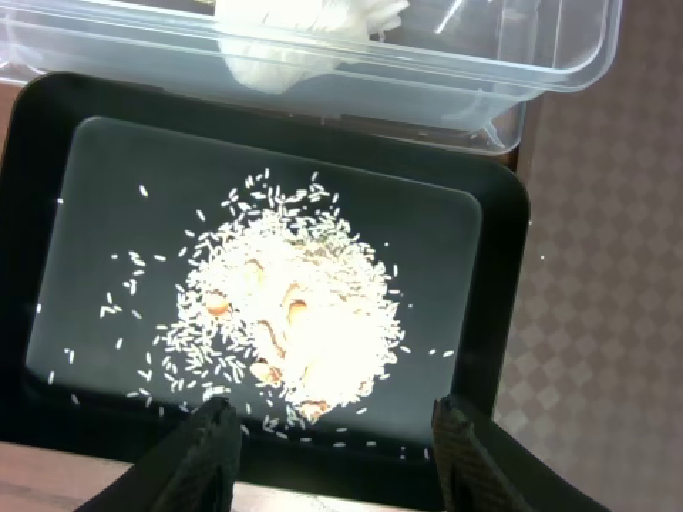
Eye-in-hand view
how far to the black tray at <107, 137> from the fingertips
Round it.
Approx. 24 centimetres

